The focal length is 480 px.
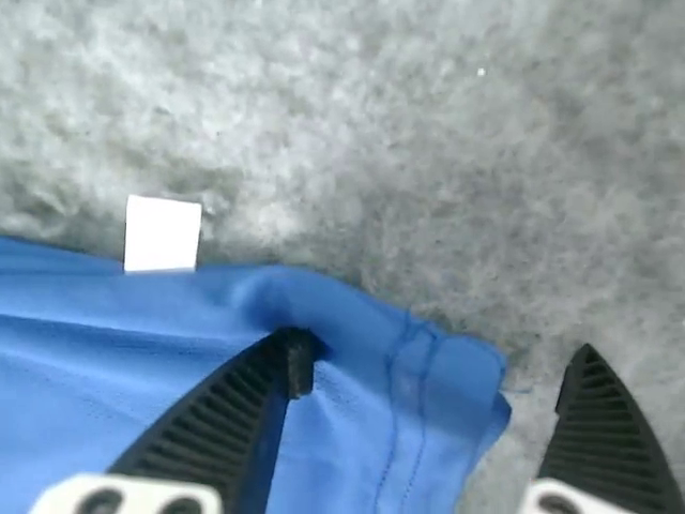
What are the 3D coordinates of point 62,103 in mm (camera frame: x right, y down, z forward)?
(-55, -29, 91)

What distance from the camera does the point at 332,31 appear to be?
8.2cm

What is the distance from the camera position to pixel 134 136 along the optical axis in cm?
9.4

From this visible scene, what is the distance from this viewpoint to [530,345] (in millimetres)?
113

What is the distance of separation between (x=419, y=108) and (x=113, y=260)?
0.072 meters

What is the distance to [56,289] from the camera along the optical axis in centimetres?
10.4

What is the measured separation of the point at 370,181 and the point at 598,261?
0.051 metres

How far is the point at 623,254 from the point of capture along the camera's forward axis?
3.99 inches

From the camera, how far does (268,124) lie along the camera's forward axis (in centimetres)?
9.2

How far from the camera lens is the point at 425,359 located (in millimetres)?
111

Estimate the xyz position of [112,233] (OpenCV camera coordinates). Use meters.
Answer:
(-0.051, -0.005, 0.103)

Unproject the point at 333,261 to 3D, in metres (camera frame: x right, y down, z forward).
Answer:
(-0.004, 0.001, 0.105)

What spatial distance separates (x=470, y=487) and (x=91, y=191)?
0.397 ft

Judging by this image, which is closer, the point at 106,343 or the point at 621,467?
the point at 621,467

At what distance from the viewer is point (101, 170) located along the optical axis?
0.097 m

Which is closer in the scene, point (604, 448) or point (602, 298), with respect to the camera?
point (604, 448)

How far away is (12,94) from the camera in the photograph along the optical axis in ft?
0.297

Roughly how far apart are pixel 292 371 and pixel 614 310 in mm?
74

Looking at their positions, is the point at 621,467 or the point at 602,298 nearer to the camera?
the point at 621,467

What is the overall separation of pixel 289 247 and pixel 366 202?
0.020 meters
